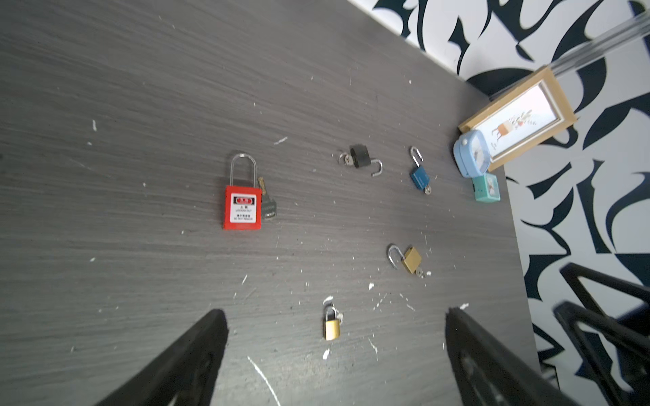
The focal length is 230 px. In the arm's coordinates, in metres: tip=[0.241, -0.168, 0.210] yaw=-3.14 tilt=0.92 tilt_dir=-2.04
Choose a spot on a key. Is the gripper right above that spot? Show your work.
Key: at (269, 206)
Spot straight below the gripper: (239, 295)
Offset right in the picture ≈ 0.023 m
Offset up in the picture ≈ 0.099 m
Picture right, in the arm's axes = (cos(yaw), sin(yaw)) = (cos(-3.14), sin(-3.14)) = (-1.000, -0.002)
Picture up, in the arm's axes = (-sin(yaw), cos(yaw)) = (0.002, -1.000)
Move = offset right × picture right + offset up × picture up = 0.023 × (-1.000, -0.002) + 0.099 × (0.002, -1.000) = (-0.023, -0.099) m
Goal = tip + move = (0.241, -0.168) + (-0.023, -0.099) = (0.218, -0.267) m
Distance to move = √((-0.023)² + (-0.099)²) = 0.102 m
Lined up (within 0.02 m)? 0.102 ≥ 0.02, so no
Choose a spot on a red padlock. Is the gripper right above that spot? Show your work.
Red padlock: at (242, 198)
Spot straight below the gripper: (239, 295)
Offset right in the picture ≈ -0.014 m
Offset up in the picture ≈ 0.098 m
Picture right, in the arm's axes = (cos(yaw), sin(yaw)) = (cos(-3.14), sin(-3.14)) = (-1.000, -0.002)
Picture up, in the arm's axes = (-sin(yaw), cos(yaw)) = (0.002, -1.000)
Move = offset right × picture right + offset up × picture up = -0.014 × (-1.000, -0.002) + 0.098 × (0.002, -1.000) = (0.014, -0.098) m
Goal = tip + move = (0.241, -0.168) + (0.014, -0.098) = (0.255, -0.266) m
Distance to move = √(0.014² + (-0.098)²) = 0.099 m
Lined up (within 0.02 m)? 0.099 ≥ 0.02, so no
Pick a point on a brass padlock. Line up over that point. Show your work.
Brass padlock: at (332, 323)
Spot straight below the gripper: (239, 295)
Offset right in the picture ≈ 0.117 m
Offset up in the picture ≈ -0.036 m
Picture right, in the arm's axes = (cos(yaw), sin(yaw)) = (cos(-3.14), sin(-3.14)) = (-1.000, -0.002)
Picture up, in the arm's axes = (-sin(yaw), cos(yaw)) = (0.002, -1.000)
Move = offset right × picture right + offset up × picture up = 0.117 × (-1.000, -0.002) + (-0.036) × (0.002, -1.000) = (-0.117, 0.036) m
Goal = tip + move = (0.241, -0.168) + (-0.117, 0.036) = (0.124, -0.132) m
Distance to move = √((-0.117)² + 0.036²) = 0.122 m
Lined up to begin with (within 0.02 m)? 0.122 ≥ 0.02, so no
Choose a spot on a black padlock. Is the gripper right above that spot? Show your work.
Black padlock: at (360, 154)
Spot straight below the gripper: (239, 295)
Offset right in the picture ≈ 0.160 m
Offset up in the picture ≈ 0.199 m
Picture right, in the arm's axes = (cos(yaw), sin(yaw)) = (cos(-3.14), sin(-3.14)) = (-1.000, -0.002)
Picture up, in the arm's axes = (-sin(yaw), cos(yaw)) = (0.002, -1.000)
Move = offset right × picture right + offset up × picture up = 0.160 × (-1.000, -0.002) + 0.199 × (0.002, -1.000) = (-0.160, -0.199) m
Goal = tip + move = (0.241, -0.168) + (-0.160, -0.199) = (0.081, -0.367) m
Distance to move = √((-0.160)² + (-0.199)²) = 0.255 m
Lined up (within 0.02 m)? 0.255 ≥ 0.02, so no
